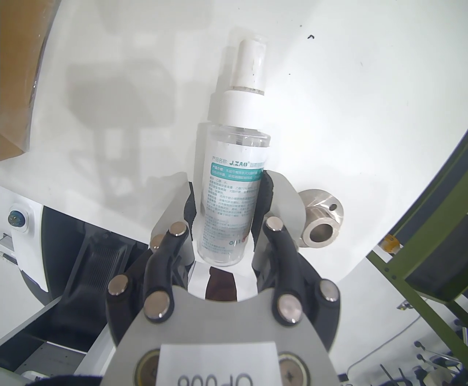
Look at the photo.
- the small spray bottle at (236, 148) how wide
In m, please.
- 0.037 m
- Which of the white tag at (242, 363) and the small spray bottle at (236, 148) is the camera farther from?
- the small spray bottle
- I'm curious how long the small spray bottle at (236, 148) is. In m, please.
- 0.146 m
